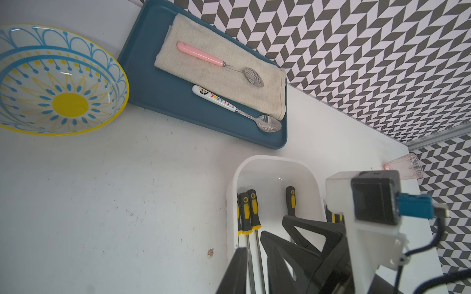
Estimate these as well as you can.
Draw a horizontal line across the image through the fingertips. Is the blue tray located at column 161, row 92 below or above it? above
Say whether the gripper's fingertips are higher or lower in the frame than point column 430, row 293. higher
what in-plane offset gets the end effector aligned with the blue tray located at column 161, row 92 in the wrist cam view 149 mm to the left and 49 mm up
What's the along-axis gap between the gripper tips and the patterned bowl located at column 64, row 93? roughly 174 mm
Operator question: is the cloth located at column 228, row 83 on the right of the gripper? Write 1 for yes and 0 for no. 0
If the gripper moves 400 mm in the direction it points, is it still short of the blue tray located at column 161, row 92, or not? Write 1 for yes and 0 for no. 0
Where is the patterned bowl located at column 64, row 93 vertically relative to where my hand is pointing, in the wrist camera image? 57 mm up
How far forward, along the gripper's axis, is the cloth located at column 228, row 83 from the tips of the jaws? roughly 316 mm
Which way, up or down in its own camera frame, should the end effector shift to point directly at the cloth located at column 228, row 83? up
